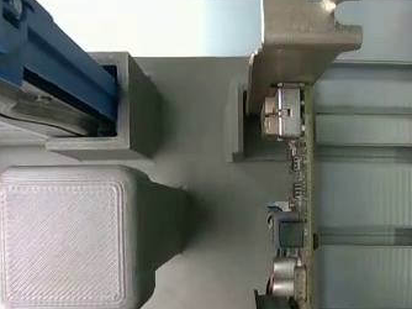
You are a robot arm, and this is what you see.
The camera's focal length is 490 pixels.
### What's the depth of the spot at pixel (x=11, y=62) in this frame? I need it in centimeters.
11.5cm

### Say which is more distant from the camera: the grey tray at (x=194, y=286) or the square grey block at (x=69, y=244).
The grey tray

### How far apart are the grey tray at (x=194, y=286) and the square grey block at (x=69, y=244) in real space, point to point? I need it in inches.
5.7in

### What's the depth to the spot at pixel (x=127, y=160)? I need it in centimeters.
23.1cm

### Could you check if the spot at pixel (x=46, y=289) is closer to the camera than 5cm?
Nope

